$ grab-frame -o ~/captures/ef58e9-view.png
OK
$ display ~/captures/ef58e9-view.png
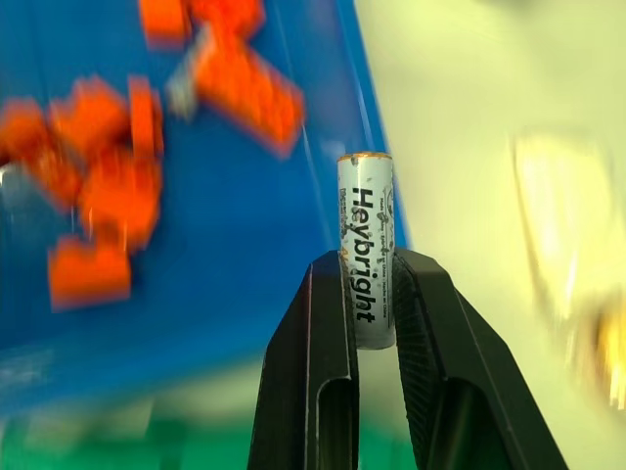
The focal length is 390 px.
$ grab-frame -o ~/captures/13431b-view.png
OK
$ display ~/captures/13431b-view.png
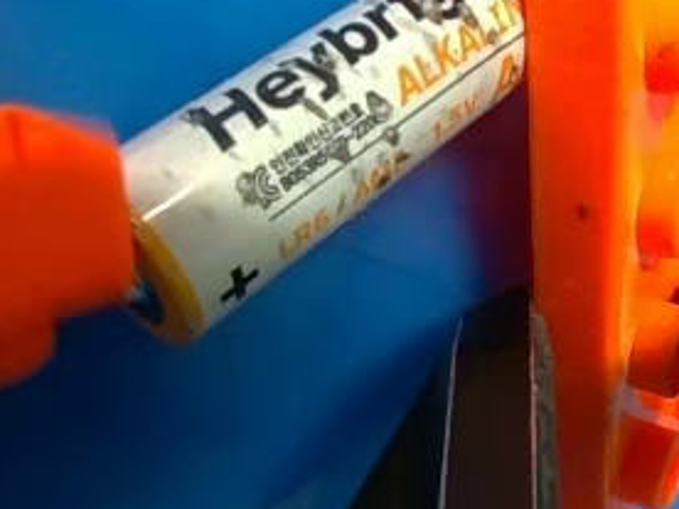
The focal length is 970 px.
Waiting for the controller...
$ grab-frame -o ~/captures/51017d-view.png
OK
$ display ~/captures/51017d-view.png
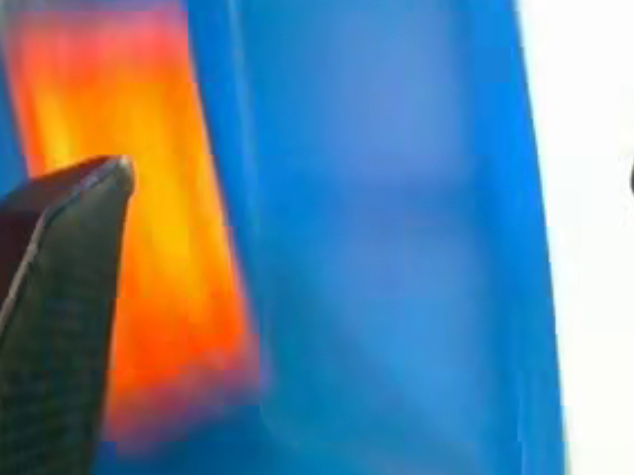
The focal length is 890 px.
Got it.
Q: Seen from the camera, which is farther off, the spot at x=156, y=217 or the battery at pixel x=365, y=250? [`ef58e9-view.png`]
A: the spot at x=156, y=217
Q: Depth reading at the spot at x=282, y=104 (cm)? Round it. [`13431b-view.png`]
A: ~7 cm
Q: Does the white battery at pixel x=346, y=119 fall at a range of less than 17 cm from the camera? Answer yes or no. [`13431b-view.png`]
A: yes
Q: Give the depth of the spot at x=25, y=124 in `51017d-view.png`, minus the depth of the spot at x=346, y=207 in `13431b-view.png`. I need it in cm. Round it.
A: 6 cm
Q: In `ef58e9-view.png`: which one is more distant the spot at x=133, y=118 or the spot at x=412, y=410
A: the spot at x=133, y=118
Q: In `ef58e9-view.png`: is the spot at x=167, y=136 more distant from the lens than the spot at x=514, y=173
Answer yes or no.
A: no
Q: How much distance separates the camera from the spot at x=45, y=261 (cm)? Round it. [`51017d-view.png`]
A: ~7 cm
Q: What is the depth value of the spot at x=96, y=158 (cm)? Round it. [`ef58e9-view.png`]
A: ~17 cm
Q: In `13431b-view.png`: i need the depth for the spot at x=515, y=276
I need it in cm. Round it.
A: ~11 cm
